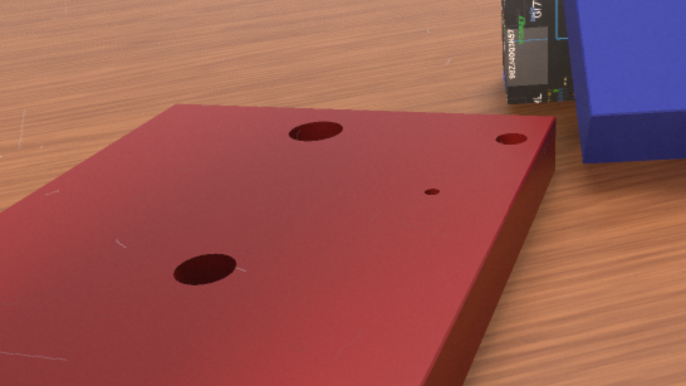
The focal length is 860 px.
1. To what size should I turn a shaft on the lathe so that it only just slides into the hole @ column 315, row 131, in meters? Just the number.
0.020
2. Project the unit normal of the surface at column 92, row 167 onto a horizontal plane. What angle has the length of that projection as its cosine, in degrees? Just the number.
90
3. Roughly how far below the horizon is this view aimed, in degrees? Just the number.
24
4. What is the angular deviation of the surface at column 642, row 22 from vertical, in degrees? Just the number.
55
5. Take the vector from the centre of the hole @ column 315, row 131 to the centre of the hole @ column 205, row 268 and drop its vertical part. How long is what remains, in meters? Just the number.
0.098
